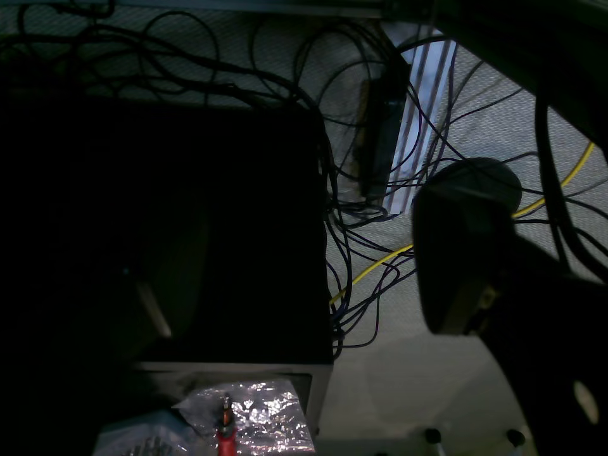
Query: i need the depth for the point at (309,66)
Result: 58.9 cm
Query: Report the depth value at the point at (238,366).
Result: 25.7 cm
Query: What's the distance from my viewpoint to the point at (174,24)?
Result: 55.8 cm
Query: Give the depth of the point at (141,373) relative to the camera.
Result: 26.4 cm
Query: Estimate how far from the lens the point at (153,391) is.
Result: 27.9 cm
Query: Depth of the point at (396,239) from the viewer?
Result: 75.0 cm
